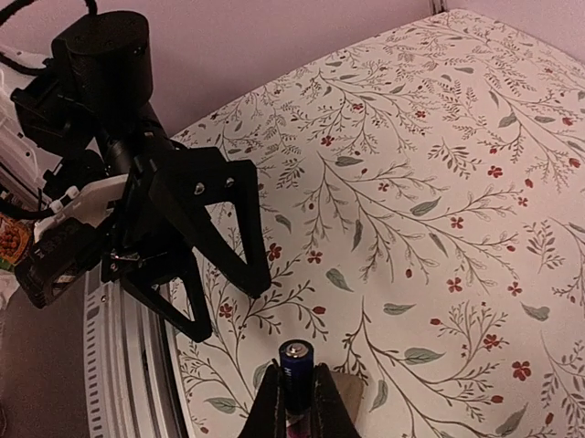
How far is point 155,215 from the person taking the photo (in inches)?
7.07

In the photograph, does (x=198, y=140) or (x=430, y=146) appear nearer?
(x=430, y=146)

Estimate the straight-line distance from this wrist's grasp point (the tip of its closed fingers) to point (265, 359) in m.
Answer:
0.179

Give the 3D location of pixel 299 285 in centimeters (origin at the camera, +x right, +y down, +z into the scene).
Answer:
(0.5, 6.4, 28.6)

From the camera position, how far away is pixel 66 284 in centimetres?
14.6

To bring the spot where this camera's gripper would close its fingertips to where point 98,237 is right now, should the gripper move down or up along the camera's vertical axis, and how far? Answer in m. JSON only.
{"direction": "up", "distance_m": 0.040}

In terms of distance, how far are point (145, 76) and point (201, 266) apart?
0.725ft

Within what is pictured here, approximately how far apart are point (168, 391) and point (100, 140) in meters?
0.248

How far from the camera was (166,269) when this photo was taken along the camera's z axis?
233 millimetres

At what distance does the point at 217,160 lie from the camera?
0.574 ft

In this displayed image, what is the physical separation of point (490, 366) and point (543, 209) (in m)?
0.159

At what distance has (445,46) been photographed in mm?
434

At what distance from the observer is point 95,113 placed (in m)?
0.179

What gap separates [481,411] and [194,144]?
52.4 cm

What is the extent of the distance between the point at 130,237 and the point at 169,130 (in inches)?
17.56

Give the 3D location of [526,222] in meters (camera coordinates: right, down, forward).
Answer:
(0.217, 0.005, 0.235)

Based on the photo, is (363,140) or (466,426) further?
(363,140)

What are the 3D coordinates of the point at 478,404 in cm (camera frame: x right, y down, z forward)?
(13.6, 13.9, 17.3)

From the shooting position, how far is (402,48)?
1.537ft

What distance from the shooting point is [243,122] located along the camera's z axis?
19.02 inches

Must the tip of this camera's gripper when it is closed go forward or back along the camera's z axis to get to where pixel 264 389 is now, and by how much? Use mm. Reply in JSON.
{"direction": "back", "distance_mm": 18}

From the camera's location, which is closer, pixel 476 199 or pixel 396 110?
pixel 476 199

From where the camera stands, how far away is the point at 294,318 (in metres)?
0.268

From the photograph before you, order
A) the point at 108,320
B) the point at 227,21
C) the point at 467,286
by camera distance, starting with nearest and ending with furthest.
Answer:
the point at 467,286 → the point at 108,320 → the point at 227,21

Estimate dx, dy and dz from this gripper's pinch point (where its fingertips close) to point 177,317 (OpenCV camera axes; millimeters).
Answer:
(-88, 22, 119)

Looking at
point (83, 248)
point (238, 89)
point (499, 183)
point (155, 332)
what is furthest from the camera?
point (238, 89)

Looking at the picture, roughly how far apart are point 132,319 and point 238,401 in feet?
0.582
